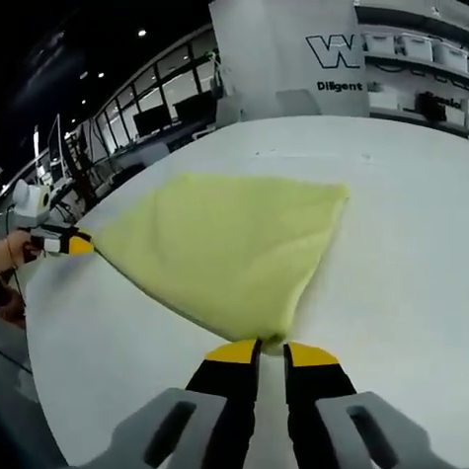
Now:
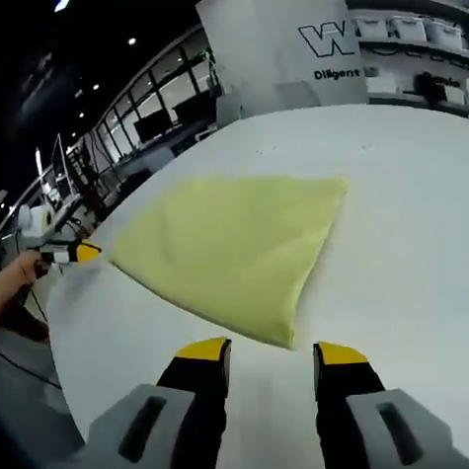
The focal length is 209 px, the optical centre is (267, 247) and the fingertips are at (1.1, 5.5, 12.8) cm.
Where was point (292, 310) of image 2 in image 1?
[290, 315]
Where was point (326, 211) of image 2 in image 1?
[326, 216]
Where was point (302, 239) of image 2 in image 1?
[302, 243]
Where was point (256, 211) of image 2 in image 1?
[252, 211]
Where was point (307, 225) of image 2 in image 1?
[307, 229]
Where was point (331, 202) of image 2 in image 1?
[332, 208]
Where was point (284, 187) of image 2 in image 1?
[284, 189]
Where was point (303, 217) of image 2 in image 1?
[303, 221]
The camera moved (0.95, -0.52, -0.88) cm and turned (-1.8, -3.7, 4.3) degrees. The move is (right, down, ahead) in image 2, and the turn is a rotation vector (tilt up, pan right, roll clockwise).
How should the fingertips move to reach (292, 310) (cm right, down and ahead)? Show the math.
Match in image 1: (290, 315)
Lens distortion: small
With the camera's turn undone = (290, 315) rotated by (1.8, 3.7, -4.3) degrees = (308, 306)
Parallax in x = 308 − 292 = 16 px
Pixels from centre = 308 − 267 = 41 px
Depth = (focal length × move right − pixels from centre × move ahead) / parallax = (209 × 0.95 − 41 × (-0.88)) / 16 = (198.55 − (-36.08)) / 16 = 234.63 / 16 = 14.7 cm
Right of the camera ≈ 1.8 cm
Down from the camera ≈ 4.6 cm
Offset = (right, down, depth) − fingertips = (1.8, 4.6, 14.7) − (1.1, 5.5, 12.8) = (0.7, -0.9, 1.9) cm
Between the fingers? no
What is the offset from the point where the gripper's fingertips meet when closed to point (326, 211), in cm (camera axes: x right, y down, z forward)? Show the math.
Match in image 1: (326, 216)
Lens distortion: small
With the camera's turn undone = (326, 216) rotated by (1.8, 3.7, -4.3) degrees = (338, 204)
Parallax in x = 338 − 326 = 12 px
Pixels from centre = 338 − 267 = 71 px
Depth = (focal length × move right − pixels from centre × move ahead) / parallax = (209 × 0.95 − 71 × (-0.88)) / 12 = (198.55 − (-62.48)) / 12 = 261.03 / 12 = 21.8 cm
Right of the camera ≈ 6.4 cm
Down from the camera ≈ -3.9 cm
Offset = (right, down, depth) − fingertips = (6.4, -3.9, 21.8) − (1.1, 5.5, 12.8) = (5.3, -9.4, 9.0) cm
Between the fingers? no
